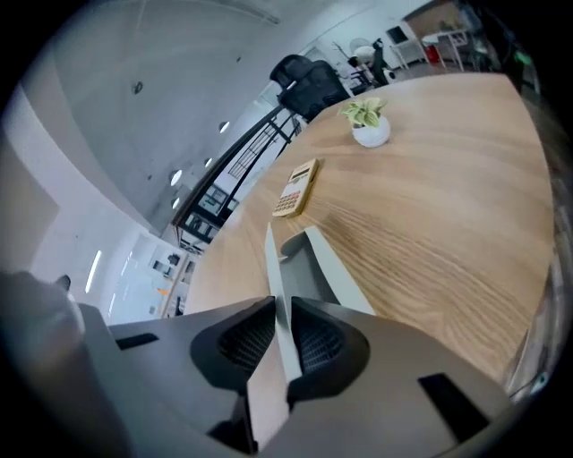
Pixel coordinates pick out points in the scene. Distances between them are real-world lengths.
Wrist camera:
pixel (x=319, y=240) / pixel (x=178, y=187) distance = 6.86 metres
pixel (x=178, y=187) depth from viewpoint = 4.86 metres
range to pixel (x=179, y=127) = 3.05 metres
deeper of pixel (x=338, y=122) and pixel (x=397, y=179) = Pixel (x=338, y=122)
measured depth of pixel (x=366, y=240) = 0.13 metres
camera distance difference pixel (x=327, y=121) vs pixel (x=319, y=240) = 0.26 metres
